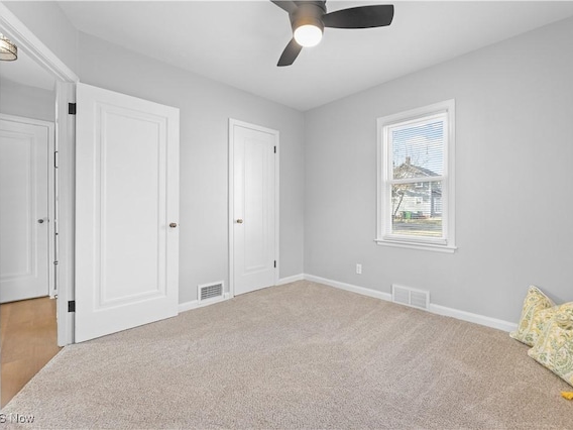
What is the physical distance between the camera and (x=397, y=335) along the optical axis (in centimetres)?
252

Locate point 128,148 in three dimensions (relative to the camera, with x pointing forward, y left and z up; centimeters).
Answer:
(275, 145, 61)

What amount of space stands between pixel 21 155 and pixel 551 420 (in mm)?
5448

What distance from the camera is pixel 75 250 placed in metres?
2.52

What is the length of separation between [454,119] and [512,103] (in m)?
0.48

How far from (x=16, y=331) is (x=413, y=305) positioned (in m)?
3.92

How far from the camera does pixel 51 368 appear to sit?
6.92 ft

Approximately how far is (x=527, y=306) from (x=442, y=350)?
82 centimetres

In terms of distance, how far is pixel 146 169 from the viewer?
9.41 feet

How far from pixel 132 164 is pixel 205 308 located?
170 centimetres

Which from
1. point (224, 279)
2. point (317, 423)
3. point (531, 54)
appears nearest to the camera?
point (317, 423)

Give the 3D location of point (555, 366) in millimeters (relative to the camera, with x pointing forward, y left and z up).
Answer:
(1799, -1766, -994)

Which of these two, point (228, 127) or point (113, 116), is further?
point (228, 127)

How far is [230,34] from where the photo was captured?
2579 millimetres

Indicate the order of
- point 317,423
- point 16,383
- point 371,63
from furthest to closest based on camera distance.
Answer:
1. point 371,63
2. point 16,383
3. point 317,423

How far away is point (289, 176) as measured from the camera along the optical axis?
4.35 m

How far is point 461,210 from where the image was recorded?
110 inches

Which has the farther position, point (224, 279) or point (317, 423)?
point (224, 279)

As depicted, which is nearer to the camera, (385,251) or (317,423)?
(317,423)

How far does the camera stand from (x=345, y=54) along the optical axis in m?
2.82

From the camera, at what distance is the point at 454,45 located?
2616 mm

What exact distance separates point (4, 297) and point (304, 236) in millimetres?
3802

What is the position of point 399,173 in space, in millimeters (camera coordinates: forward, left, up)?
(3388, -1370, 503)
